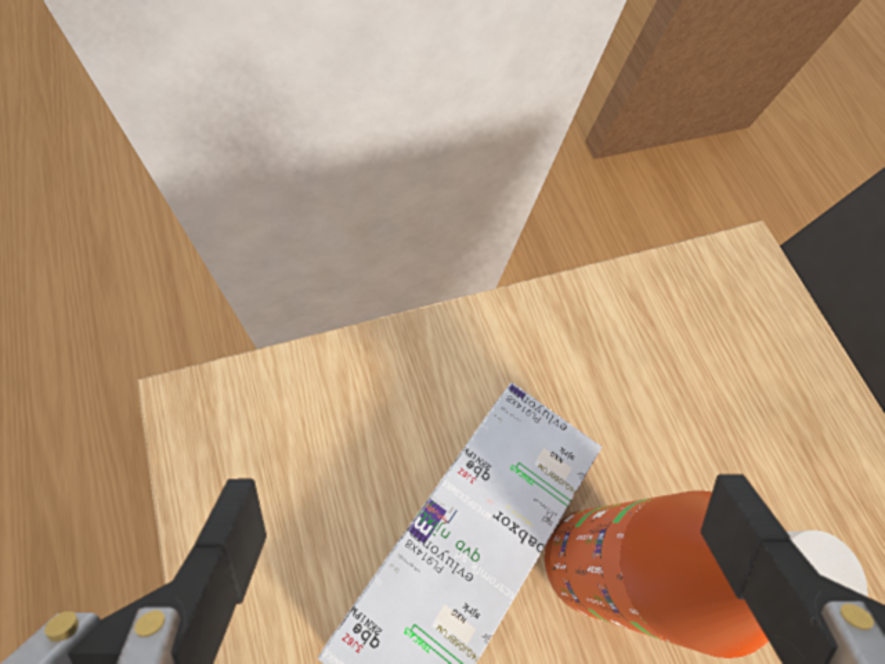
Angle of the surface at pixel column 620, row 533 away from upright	0°
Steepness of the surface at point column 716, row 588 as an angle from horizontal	63°
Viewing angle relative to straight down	23°
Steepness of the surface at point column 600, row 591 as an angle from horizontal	90°
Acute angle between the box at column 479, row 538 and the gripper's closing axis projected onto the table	54°
